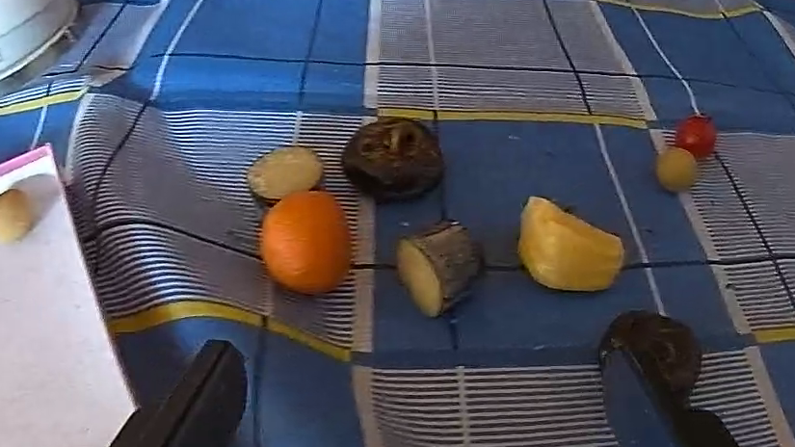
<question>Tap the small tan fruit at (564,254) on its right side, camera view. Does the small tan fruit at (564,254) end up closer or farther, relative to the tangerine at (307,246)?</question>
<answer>closer</answer>
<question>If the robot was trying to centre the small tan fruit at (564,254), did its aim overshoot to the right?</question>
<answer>no</answer>
